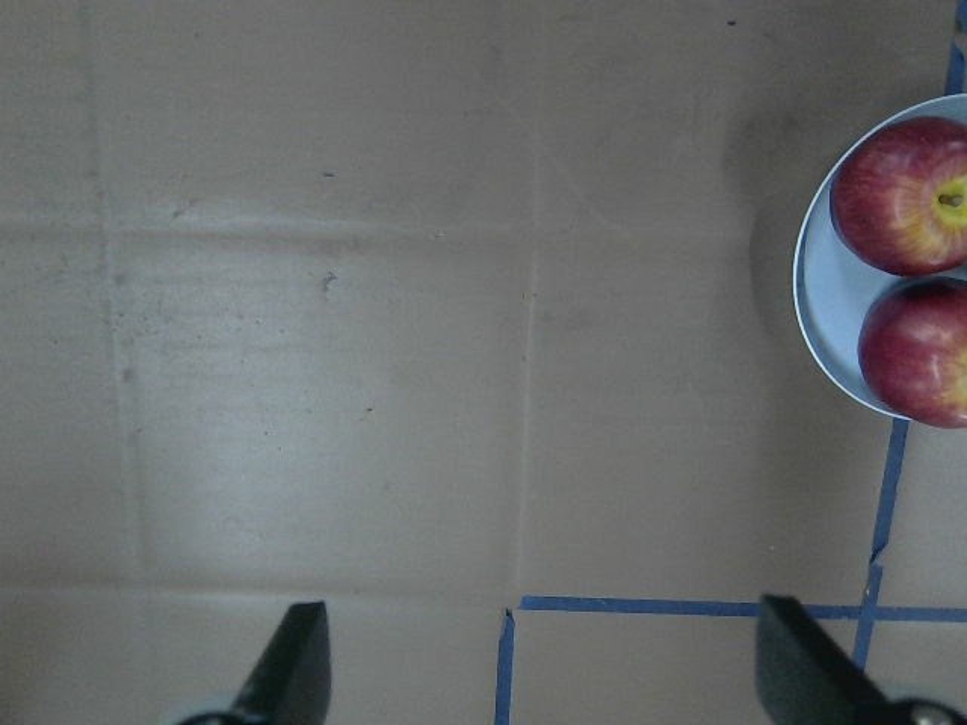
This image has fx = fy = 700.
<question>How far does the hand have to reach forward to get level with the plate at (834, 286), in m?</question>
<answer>0.259</answer>
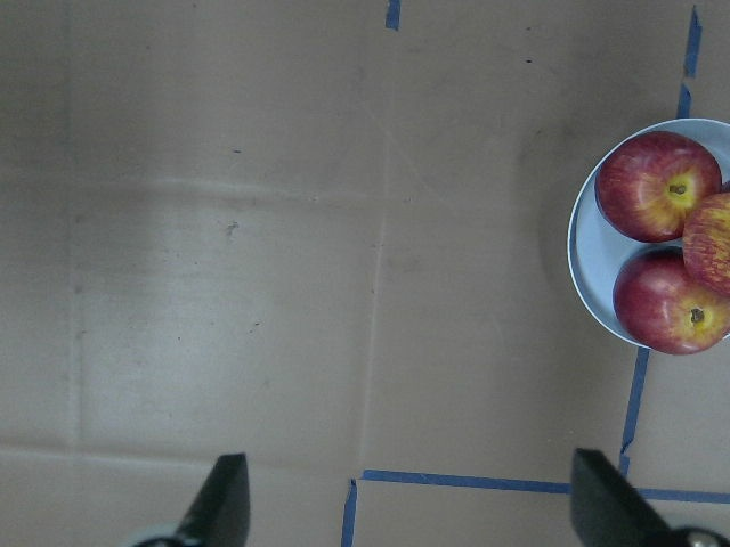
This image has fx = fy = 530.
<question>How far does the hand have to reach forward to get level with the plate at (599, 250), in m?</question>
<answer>0.278</answer>
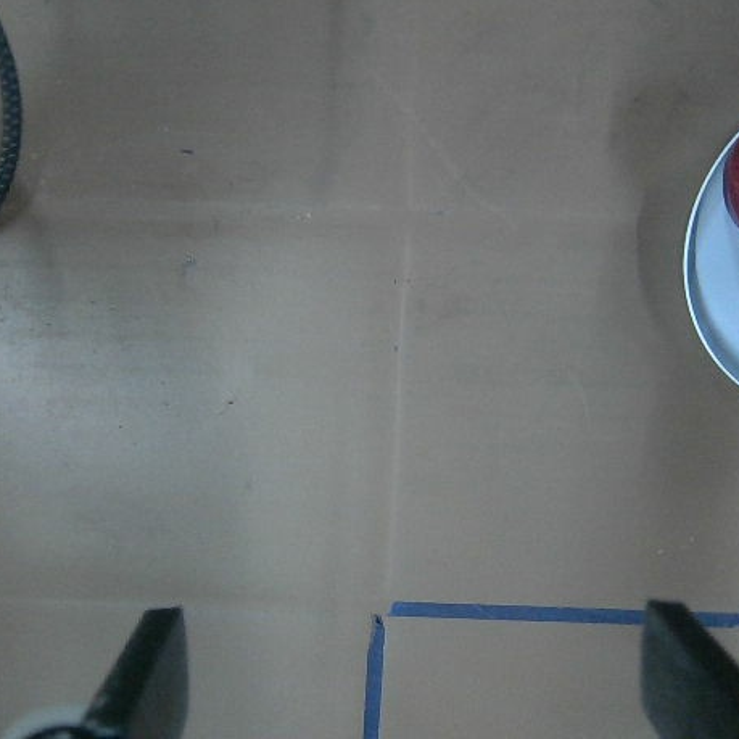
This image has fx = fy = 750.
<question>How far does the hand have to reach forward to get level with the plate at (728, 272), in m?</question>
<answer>0.258</answer>
